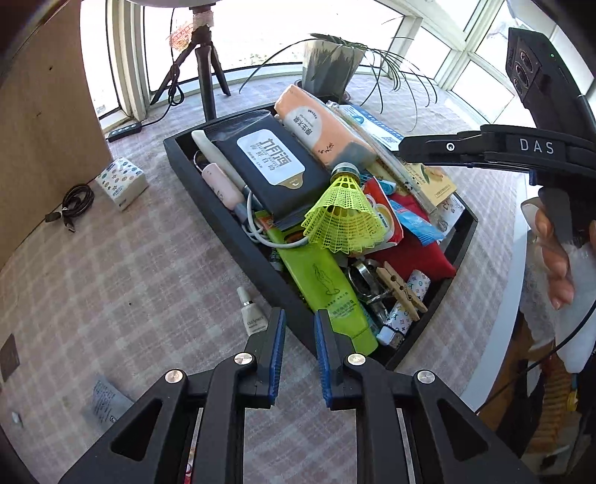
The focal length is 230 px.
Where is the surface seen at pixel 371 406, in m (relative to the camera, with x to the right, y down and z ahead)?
(0.020, 0.045, 0.053)

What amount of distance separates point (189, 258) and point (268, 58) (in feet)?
1.742

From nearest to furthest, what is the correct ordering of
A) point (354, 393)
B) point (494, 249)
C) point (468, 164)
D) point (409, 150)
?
point (354, 393), point (468, 164), point (409, 150), point (494, 249)

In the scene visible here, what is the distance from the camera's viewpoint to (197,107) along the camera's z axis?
0.343 meters

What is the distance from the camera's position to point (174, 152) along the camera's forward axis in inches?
8.76

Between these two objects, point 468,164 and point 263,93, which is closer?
point 468,164

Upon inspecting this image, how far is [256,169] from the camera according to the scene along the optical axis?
19.8cm

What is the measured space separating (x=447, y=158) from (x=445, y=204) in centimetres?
19.3

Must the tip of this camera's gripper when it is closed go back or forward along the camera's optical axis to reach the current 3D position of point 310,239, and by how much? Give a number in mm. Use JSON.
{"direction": "forward", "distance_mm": 64}

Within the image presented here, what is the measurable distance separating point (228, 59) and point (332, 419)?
661 mm

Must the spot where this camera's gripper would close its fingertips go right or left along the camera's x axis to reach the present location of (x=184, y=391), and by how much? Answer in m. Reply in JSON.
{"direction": "left", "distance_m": 0.039}

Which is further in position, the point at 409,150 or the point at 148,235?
the point at 148,235

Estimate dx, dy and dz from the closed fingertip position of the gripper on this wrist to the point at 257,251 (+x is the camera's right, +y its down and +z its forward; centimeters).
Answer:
(-3.6, -3.5, 6.0)

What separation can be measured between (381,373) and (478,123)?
4.783ft

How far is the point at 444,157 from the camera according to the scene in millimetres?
122

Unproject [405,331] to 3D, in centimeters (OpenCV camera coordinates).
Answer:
(9.3, 7.2, 18.2)

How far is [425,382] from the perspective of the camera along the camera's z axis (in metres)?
0.060

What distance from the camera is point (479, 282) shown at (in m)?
0.304

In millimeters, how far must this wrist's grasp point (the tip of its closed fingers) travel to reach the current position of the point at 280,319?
28

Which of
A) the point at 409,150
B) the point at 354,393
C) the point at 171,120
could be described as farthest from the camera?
the point at 171,120

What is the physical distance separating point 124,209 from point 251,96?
0.334 m

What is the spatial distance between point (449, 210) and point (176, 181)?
37.6 cm

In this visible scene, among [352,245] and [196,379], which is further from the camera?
[352,245]

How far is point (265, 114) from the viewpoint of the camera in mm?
231

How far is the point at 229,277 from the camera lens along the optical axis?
0.736ft

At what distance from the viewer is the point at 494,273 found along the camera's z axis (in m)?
0.325

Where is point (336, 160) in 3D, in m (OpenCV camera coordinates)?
(0.034, -0.090, 0.212)
